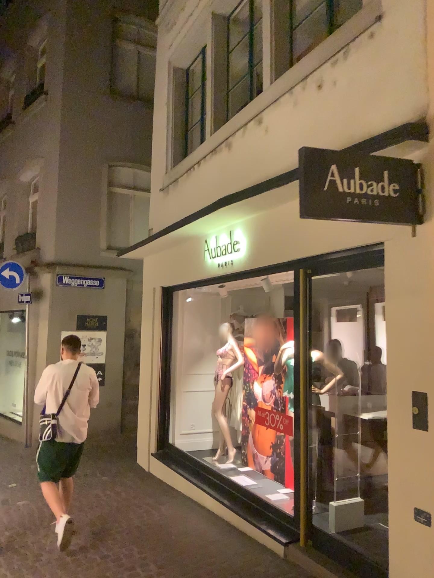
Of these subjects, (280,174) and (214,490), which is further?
(214,490)

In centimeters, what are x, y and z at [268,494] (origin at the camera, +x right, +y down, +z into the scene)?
(46, 185, 419)

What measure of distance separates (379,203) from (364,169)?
21cm

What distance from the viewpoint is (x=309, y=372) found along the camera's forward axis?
397 centimetres

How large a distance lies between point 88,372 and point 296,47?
3.43m

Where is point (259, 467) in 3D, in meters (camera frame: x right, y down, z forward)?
(0.42, 1.75, 4.55)

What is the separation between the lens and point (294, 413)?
12.8 ft

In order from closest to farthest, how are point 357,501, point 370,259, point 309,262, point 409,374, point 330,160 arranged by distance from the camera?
point 330,160, point 409,374, point 370,259, point 309,262, point 357,501

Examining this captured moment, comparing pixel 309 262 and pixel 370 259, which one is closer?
pixel 370 259

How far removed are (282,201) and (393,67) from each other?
4.02 ft

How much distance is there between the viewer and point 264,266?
166 inches

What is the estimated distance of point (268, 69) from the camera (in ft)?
14.4

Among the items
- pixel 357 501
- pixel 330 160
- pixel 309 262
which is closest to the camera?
pixel 330 160

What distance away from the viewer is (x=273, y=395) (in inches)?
180

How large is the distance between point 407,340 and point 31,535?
352cm

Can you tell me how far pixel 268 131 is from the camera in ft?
14.0

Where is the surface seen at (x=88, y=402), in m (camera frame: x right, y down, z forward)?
(-1.17, 1.09, 4.41)

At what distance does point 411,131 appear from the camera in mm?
2740

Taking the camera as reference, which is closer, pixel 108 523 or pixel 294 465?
pixel 294 465

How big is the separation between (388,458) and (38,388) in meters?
2.94

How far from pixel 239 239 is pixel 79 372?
1937 mm

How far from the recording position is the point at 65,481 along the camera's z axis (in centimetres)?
423

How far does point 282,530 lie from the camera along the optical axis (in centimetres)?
384
